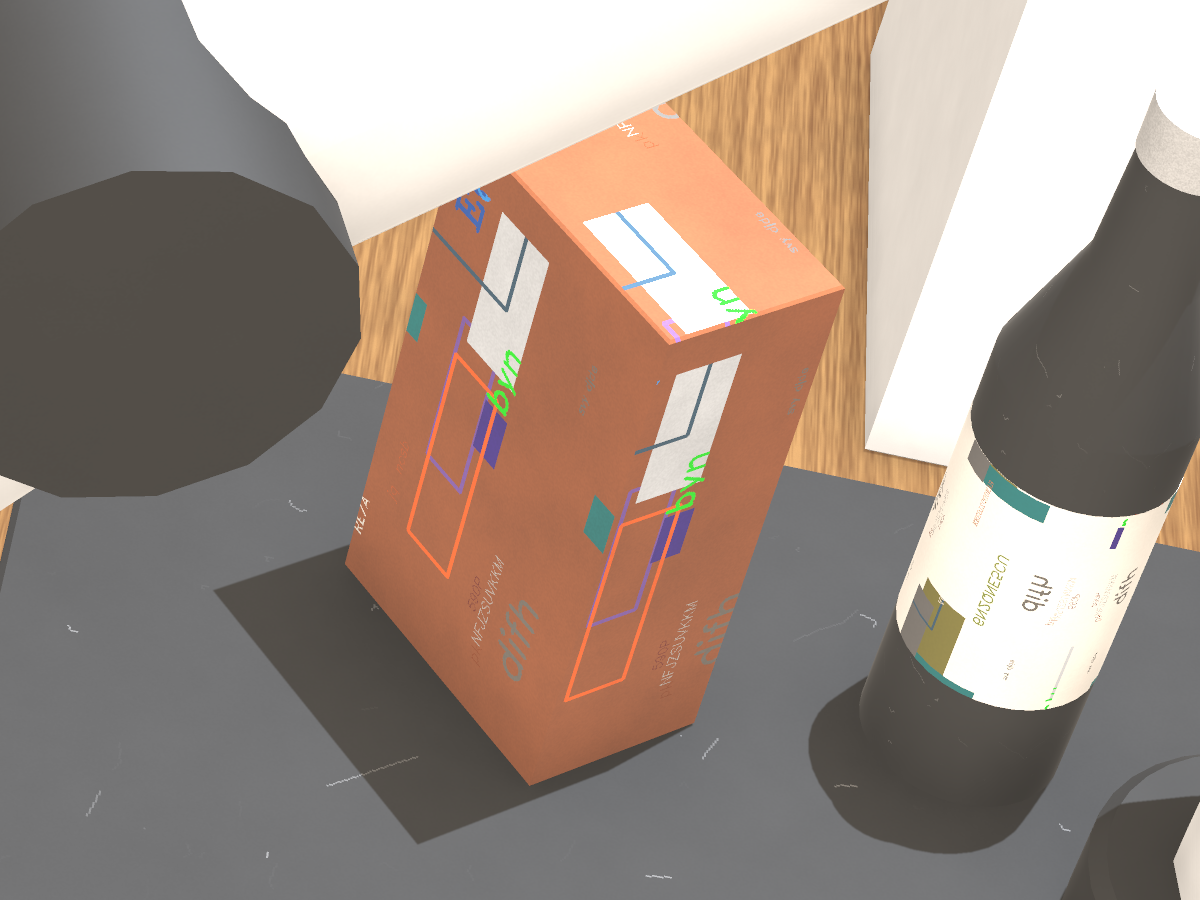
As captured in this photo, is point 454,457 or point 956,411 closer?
point 454,457

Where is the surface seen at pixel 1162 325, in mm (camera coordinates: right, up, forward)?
(145, 32, 1144)

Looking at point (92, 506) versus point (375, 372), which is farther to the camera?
point (375, 372)

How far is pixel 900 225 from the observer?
2.78 meters

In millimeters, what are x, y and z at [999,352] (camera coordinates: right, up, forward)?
(106, 26, 1174)

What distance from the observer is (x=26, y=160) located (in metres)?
0.80

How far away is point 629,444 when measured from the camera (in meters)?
1.13

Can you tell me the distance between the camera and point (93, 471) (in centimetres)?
84.7

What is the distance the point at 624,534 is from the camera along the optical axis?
1.15 meters

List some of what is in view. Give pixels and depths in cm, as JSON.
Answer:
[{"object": "bottle", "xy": [1052, 493], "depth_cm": 116.9}]

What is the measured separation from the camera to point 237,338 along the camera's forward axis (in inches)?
32.75

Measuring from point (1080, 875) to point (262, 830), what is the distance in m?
0.22

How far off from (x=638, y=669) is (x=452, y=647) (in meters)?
0.06

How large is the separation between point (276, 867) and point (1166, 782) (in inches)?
9.75

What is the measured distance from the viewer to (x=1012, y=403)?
3.822 feet

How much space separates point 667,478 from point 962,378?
1566 mm

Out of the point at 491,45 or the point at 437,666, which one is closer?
the point at 491,45

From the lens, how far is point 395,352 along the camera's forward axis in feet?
8.91
